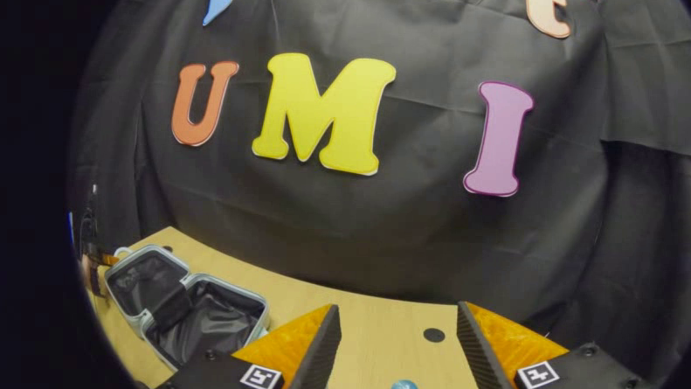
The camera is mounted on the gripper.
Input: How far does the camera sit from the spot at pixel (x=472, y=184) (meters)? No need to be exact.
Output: It's 0.60 meters away.
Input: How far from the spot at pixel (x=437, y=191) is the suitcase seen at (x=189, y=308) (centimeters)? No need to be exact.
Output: They're about 68 centimeters apart.
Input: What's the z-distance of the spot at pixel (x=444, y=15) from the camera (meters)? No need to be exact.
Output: Maybe 0.56 meters.
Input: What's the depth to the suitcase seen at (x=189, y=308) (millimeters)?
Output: Somewhere near 505 millimeters.
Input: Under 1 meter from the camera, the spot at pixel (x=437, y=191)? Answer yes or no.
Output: Yes
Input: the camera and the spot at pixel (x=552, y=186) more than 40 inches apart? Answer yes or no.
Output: No
